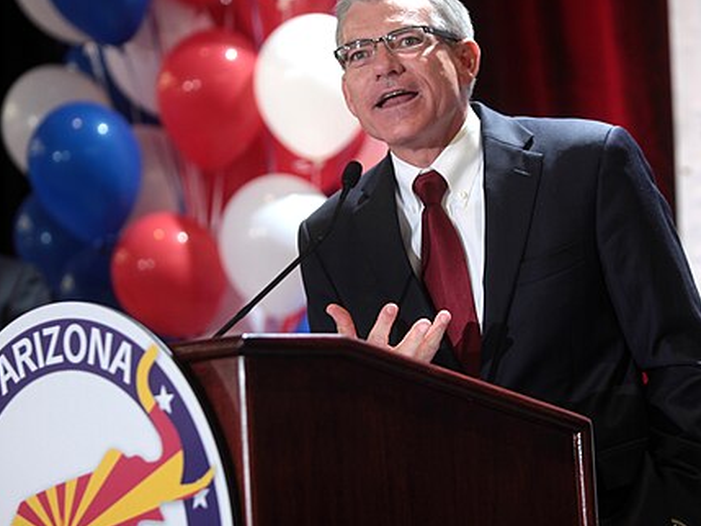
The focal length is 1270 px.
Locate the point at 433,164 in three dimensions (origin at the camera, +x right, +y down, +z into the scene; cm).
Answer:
(15, -17, 222)

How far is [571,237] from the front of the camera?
6.71 feet

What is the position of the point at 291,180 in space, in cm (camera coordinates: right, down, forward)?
(-17, -23, 362)

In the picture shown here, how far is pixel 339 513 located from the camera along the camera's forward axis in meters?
1.42

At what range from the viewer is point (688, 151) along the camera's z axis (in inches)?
141

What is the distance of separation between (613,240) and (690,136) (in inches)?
66.2

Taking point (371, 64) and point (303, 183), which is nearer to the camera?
point (371, 64)

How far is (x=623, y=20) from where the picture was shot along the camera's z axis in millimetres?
3886

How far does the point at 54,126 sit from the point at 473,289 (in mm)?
2089

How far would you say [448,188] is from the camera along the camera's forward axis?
219 centimetres

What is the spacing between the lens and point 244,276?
3607 mm

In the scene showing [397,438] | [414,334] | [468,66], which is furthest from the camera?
[468,66]

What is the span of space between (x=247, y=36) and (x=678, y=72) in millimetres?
1329

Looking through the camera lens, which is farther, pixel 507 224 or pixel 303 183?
pixel 303 183

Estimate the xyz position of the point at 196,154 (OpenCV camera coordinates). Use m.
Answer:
(-0.46, -0.32, 3.80)

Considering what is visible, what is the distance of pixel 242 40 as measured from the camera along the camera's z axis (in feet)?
12.6

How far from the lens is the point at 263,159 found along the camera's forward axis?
3956mm

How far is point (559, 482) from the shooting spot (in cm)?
170

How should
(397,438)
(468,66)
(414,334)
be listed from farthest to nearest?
(468,66), (414,334), (397,438)

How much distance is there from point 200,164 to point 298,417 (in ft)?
8.32

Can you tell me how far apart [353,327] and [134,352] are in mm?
658

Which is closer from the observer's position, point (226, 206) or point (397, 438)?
point (397, 438)

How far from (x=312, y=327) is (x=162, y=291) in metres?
1.44
